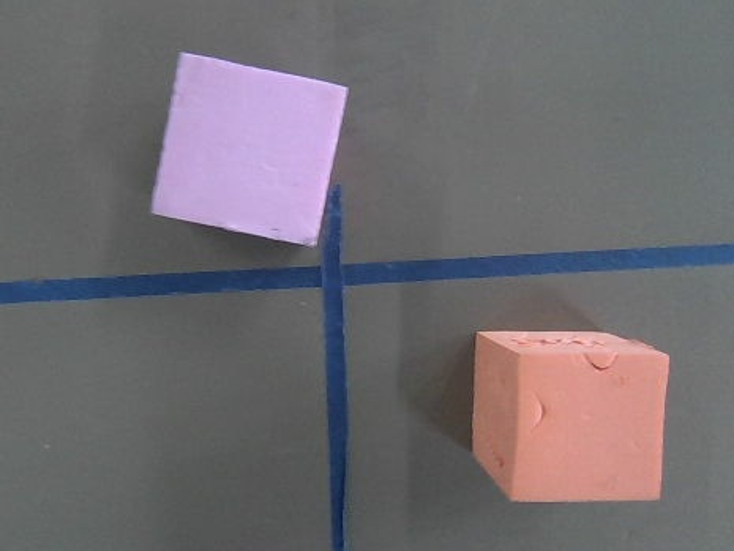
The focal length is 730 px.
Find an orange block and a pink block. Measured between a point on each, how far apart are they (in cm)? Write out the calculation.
Orange block: pixel (570, 403), depth ~ 28.3 cm
Pink block: pixel (250, 134), depth ~ 26.5 cm
Gap across the image ~ 15.8 cm
Depth gap = 28.3 - 26.5 = 1.8 cm
Total distance = sqrt(gap across the image**2 + depth gap**2) = sqrt(15.8**2 + 1.8**2) = 15.9 cm
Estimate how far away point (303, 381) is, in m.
0.34
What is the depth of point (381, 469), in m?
0.34
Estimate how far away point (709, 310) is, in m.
0.35
